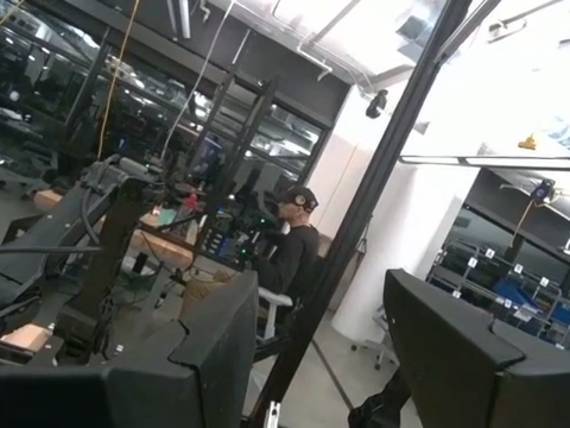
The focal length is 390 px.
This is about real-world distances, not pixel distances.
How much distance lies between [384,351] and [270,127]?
3.349 meters

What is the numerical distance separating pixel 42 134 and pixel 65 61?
89.1cm

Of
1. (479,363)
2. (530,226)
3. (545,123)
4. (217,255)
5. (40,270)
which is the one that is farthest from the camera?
(530,226)

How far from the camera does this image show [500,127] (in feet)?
11.810

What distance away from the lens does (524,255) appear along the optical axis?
16.398ft

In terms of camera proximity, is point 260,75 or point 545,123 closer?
point 545,123

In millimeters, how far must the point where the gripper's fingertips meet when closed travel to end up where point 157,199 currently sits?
541

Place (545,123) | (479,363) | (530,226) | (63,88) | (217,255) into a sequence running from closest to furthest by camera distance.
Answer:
1. (479,363)
2. (217,255)
3. (545,123)
4. (63,88)
5. (530,226)

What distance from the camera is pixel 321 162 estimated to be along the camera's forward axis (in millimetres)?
5053

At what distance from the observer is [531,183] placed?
4.984 m

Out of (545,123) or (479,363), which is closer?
(479,363)

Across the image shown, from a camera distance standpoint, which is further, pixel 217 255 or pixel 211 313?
pixel 217 255

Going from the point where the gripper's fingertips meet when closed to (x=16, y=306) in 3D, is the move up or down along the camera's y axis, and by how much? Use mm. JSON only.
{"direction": "down", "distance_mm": 76}

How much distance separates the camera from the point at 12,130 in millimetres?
4525

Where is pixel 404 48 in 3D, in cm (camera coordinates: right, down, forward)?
(119.5, -165.8, 382.7)

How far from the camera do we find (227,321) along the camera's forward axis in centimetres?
7.3

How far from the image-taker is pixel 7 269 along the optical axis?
40.9 cm

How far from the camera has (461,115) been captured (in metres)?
3.850

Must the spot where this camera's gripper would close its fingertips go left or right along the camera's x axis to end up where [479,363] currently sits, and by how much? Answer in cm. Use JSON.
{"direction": "right", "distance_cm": 2.0}

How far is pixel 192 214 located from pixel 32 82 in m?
3.344

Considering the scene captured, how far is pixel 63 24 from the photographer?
4413mm

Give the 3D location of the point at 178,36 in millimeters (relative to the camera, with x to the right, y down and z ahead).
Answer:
(-1271, -2126, 4618)

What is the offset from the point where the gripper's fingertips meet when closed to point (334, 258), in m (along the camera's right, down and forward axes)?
(0.084, 0.066, 0.635)

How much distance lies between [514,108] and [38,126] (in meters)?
5.023

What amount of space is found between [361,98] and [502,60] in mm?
1982

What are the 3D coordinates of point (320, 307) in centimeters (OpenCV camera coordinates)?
(6.8, 18.1, 74.5)

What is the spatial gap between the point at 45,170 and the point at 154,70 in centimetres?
177.5
